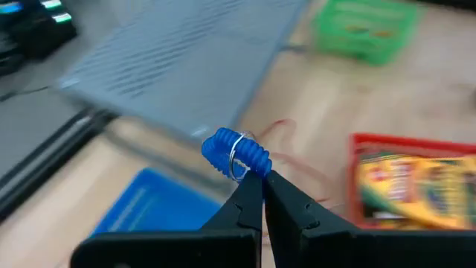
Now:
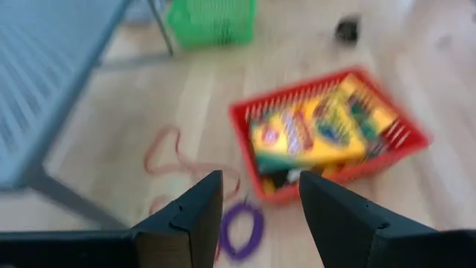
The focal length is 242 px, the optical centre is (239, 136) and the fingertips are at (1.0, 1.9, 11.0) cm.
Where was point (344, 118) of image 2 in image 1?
[455, 192]
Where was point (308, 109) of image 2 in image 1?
[423, 166]
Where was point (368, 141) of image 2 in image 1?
[469, 222]
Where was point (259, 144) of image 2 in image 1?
[364, 177]
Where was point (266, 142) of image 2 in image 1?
[371, 178]
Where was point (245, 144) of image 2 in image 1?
[352, 170]
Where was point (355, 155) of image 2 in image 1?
[449, 228]
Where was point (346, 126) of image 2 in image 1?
[453, 199]
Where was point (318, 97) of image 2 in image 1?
[437, 160]
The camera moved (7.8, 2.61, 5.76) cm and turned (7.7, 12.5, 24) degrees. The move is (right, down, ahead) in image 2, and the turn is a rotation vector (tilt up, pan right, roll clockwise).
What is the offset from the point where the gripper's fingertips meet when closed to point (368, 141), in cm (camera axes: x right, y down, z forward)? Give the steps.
Match in image 1: (469, 222)
Lens distortion: small
Without the rotation = (469, 222) rotated by (-7.7, -12.5, -24) degrees = (408, 162)
Shift in x = 408 - 368 = 40 px
Pixels from centre = 408 - 239 = 169 px
Depth = (focal length * move right - pixels from centre * move ahead) / shift = (242 * 7.8 - 169 * 5.76) / 40 = (1887.6 - 973.44) / 40 = 914.16 / 40 = 22.9 cm
Right of the camera = (x - centre x) * depth / focal length = (368 - 239) * 22.9 / 242 = 12.2 cm
Down from the camera = (y - centre y) * depth / focal length = (141 - 136) * 22.9 / 242 = 0.5 cm
From the fingertips = (right, down, depth) - fingertips = (12.2, 0.5, 22.9) - (1.0, 1.9, 11.0) = (11.2, -1.4, 11.9) cm
Would closing now pinch that exact spot? no
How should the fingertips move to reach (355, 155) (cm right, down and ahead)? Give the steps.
Match in image 1: (449, 228)
Lens distortion: too large to triangulate
Depth ≈ 21.0 cm
Right of the camera = (x - centre x) * depth / focal length = (355 - 239) * 21.0 / 242 = 10.1 cm
Down from the camera = (y - centre y) * depth / focal length = (155 - 136) * 21.0 / 242 = 1.6 cm
From the fingertips = (right, down, depth) - fingertips = (10.1, 1.6, 21.0) - (1.0, 1.9, 11.0) = (9.1, -0.3, 10.0) cm
Would closing now pinch that exact spot? no
